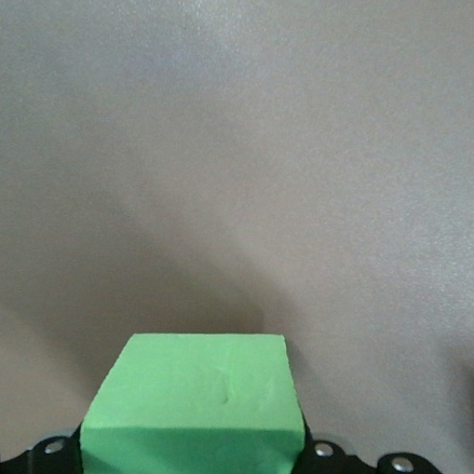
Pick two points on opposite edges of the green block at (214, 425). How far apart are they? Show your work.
True size ≈ 5.7 cm
Opposite edges: (82, 425), (302, 425)
Size in the image = 302 - 82 = 220 px
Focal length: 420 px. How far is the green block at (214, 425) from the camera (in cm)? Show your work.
Depth = focal length * true size / size in the image = 420 * 5.7 / 220 = 10.9 cm
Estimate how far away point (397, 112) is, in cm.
15.2
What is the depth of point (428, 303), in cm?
16.8
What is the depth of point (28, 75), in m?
0.163
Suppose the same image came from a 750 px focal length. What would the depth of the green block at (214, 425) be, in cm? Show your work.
Depth = focal length * true size / size in the image = 750 * 5.7 / 220 = 19.4 cm
